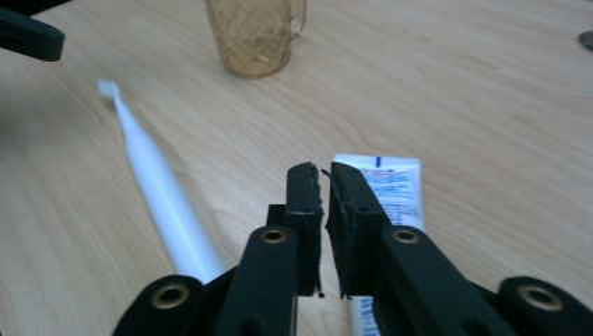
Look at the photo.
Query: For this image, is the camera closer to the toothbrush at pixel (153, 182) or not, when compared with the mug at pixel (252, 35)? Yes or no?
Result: Yes.
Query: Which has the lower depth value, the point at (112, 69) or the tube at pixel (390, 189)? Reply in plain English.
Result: The closer one is the tube at pixel (390, 189).
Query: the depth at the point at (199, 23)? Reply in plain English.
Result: 36.4 centimetres or so.
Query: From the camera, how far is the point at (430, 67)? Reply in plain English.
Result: It's 29.2 centimetres away.
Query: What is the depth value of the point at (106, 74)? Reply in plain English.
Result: Its depth is about 31.1 centimetres.
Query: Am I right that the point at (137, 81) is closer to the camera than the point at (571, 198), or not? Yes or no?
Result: No.
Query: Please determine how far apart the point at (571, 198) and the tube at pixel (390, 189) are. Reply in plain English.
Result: They're about 12.7 centimetres apart.
